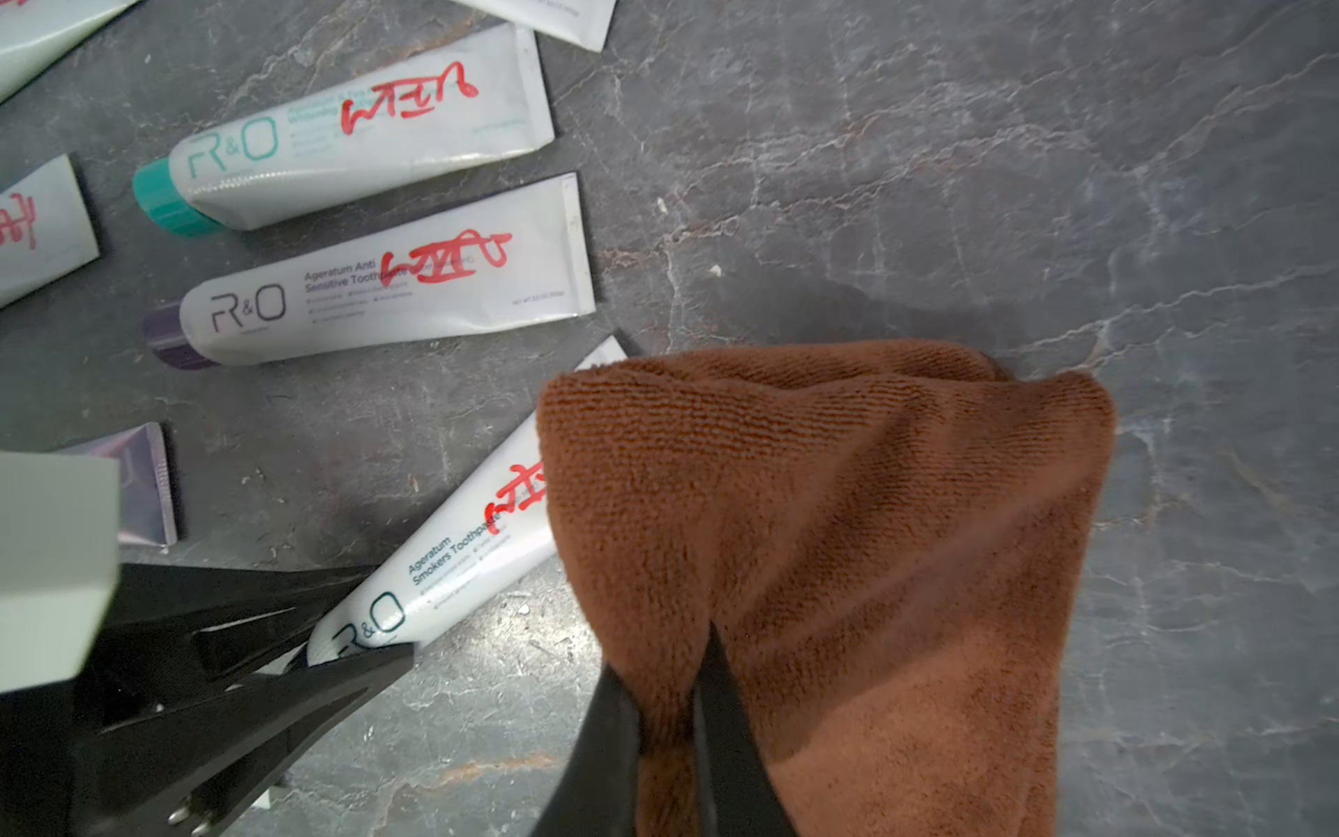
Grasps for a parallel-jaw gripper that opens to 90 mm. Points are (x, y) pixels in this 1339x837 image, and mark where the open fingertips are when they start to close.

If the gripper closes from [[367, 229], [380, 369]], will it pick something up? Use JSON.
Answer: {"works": true}

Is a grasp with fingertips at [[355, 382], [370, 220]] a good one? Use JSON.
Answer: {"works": true}

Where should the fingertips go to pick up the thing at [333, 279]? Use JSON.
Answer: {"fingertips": [[369, 217], [394, 377]]}

